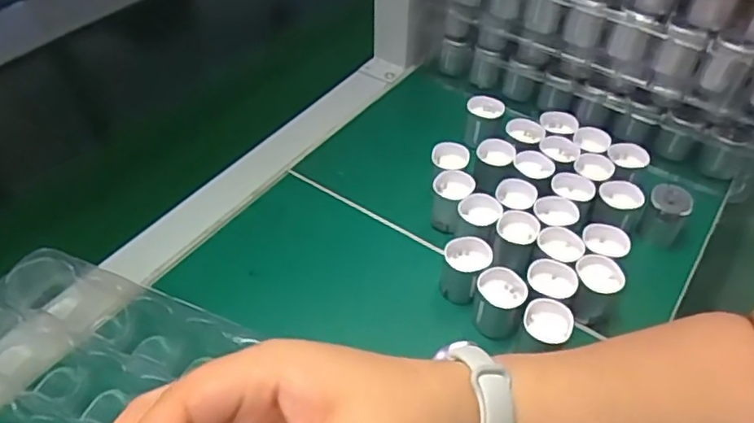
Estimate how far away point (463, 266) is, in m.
0.386
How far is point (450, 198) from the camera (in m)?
0.430
